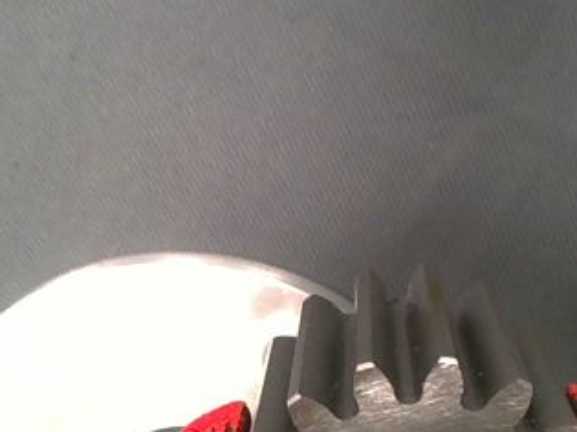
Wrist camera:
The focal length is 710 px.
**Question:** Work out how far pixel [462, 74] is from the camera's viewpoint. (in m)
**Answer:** 0.15 m

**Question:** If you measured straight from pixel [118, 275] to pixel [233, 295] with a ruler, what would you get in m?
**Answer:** 0.03 m

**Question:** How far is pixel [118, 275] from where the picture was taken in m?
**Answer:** 0.16 m

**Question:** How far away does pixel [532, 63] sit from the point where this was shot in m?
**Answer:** 0.14 m

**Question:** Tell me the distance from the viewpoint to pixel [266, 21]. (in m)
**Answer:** 0.14 m

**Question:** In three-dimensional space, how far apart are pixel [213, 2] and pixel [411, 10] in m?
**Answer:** 0.04 m

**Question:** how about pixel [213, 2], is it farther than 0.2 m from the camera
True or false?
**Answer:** False

